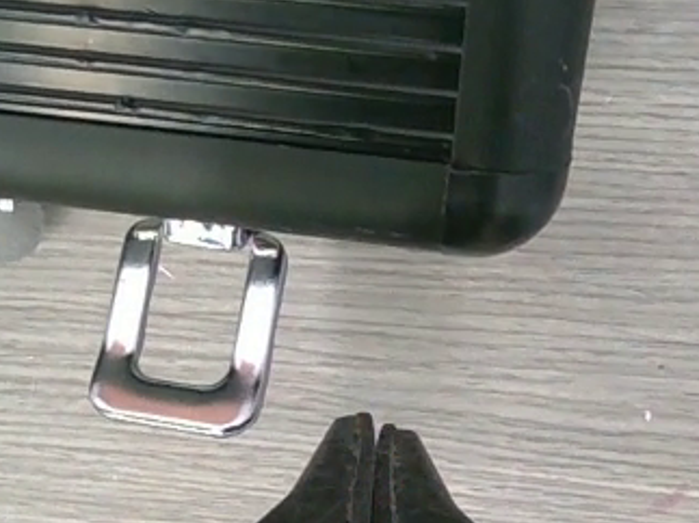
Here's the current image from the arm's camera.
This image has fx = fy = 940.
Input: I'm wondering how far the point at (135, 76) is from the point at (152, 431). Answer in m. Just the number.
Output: 0.121
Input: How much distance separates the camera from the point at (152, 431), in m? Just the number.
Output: 0.216
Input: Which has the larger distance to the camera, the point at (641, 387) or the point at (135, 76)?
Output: point at (641, 387)
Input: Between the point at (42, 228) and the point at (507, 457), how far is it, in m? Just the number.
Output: 0.110
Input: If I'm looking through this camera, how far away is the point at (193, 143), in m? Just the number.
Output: 0.116
